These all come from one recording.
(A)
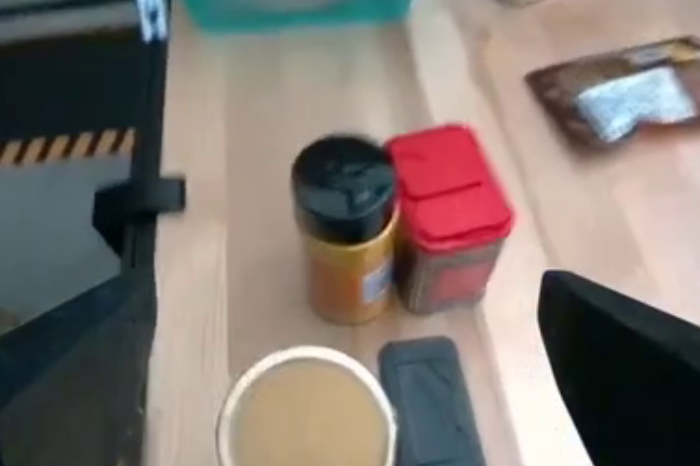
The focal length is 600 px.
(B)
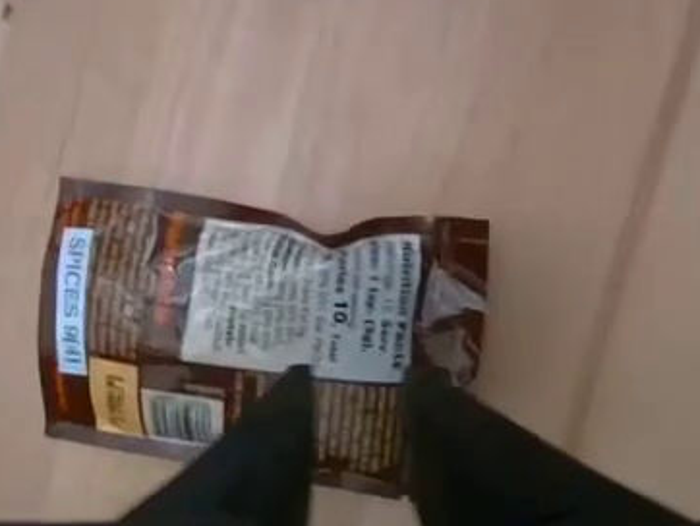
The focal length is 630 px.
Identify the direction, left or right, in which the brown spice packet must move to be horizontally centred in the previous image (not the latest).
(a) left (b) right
a
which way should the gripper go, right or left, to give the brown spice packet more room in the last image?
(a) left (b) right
b
